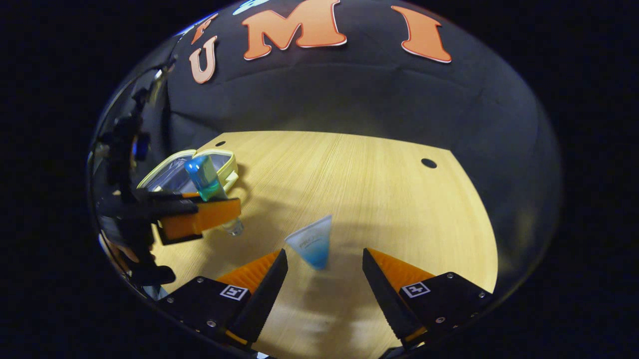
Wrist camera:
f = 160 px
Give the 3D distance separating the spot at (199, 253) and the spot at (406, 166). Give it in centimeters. 55.5 centimeters.
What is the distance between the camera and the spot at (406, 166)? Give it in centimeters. 39.3 centimeters.
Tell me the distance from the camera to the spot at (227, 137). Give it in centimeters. 68.4 centimeters.
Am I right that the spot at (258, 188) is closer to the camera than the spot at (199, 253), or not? Nope.
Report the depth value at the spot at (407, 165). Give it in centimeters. 39.6 centimeters.
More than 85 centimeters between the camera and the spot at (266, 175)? Nope.
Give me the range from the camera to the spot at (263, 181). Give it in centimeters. 39.0 centimeters.
